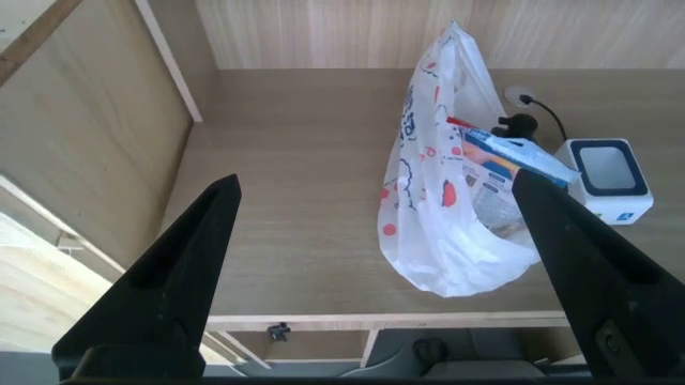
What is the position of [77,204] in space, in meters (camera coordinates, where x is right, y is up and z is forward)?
(-0.276, -0.002, 0.376)

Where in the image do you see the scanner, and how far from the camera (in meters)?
(606, 178), 0.481 meters

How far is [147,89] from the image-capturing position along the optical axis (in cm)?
48.5

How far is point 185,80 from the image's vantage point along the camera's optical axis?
542 millimetres

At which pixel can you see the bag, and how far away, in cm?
(439, 214), 39.8 cm

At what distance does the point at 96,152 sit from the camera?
39.9 cm

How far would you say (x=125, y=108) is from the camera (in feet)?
1.455

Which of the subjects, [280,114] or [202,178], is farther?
[280,114]

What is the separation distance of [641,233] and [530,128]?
24.9cm

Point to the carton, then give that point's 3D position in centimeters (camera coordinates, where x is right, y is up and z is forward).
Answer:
(512, 158), at (19.6, 4.9, 40.0)

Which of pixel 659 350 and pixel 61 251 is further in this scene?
pixel 61 251

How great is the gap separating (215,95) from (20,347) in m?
0.906

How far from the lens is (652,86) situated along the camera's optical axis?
2.225 feet

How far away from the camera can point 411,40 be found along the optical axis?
63.8 cm

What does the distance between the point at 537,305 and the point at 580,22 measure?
50.6 cm

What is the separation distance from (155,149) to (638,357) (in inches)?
22.11

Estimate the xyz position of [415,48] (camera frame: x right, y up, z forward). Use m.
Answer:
(0.142, 0.284, 0.652)

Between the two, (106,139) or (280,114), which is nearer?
(106,139)

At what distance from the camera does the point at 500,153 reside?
399mm

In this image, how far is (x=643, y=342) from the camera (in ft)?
0.237
